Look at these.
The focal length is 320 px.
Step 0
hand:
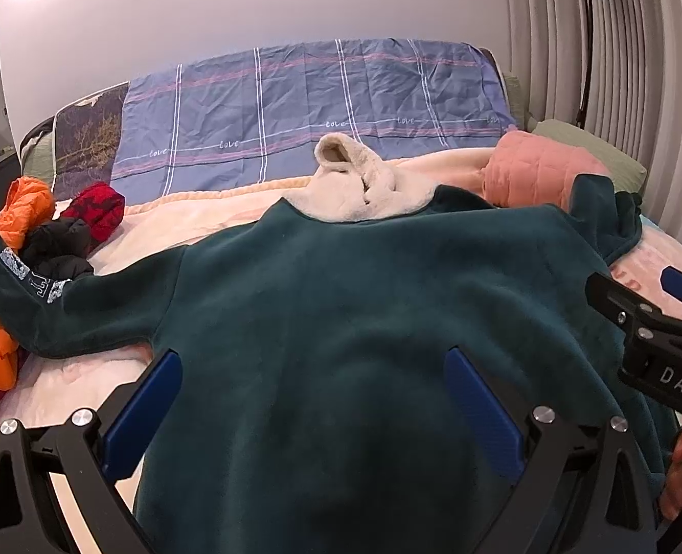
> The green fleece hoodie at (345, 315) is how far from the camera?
30.5 cm
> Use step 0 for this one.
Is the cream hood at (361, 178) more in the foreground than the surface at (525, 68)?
Yes
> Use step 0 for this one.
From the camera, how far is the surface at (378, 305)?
31.4 cm
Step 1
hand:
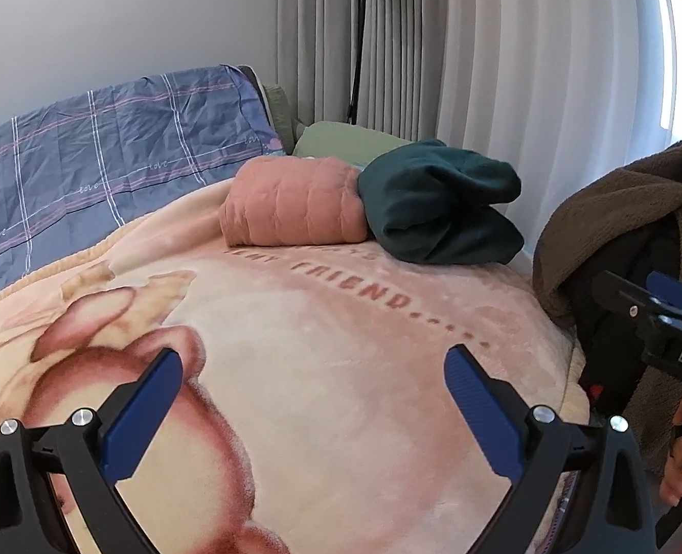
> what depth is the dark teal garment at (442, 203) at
41.1 cm
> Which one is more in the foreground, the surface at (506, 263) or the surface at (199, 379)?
The surface at (199, 379)
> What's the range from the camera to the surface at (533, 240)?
96.8 cm
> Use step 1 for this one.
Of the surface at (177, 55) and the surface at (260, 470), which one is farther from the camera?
The surface at (177, 55)
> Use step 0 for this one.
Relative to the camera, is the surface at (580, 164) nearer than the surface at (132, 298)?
No
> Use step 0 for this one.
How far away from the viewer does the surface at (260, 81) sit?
95.1 cm
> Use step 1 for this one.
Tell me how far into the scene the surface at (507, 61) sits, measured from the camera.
74.7 cm
